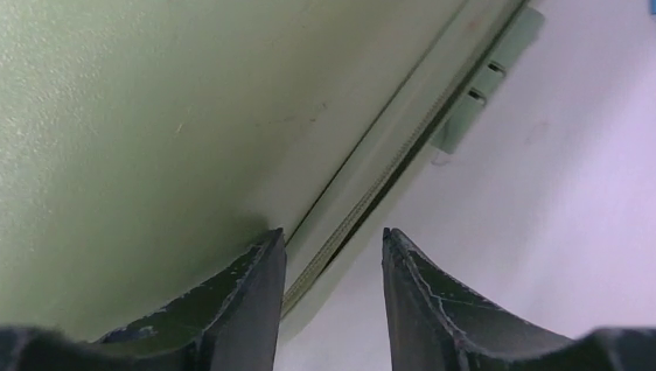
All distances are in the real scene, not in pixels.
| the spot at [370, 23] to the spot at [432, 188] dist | 19.3cm |
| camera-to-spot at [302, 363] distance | 28.5cm |
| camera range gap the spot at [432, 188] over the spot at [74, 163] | 20.5cm |
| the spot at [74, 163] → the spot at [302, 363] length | 21.7cm |
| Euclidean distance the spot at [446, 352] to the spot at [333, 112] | 8.1cm |
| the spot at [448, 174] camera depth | 30.5cm |
